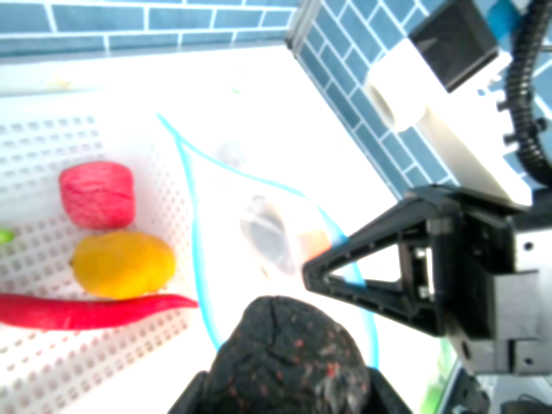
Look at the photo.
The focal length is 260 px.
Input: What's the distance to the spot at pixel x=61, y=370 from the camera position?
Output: about 0.232 metres
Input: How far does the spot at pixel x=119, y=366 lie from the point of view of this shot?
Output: about 0.250 metres
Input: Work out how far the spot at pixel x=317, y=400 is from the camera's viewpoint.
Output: about 0.063 metres
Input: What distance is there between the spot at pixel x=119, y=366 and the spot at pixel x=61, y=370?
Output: about 0.046 metres
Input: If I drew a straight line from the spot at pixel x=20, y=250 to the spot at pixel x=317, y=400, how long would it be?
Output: about 0.328 metres
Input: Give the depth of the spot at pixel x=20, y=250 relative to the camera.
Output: about 0.260 metres
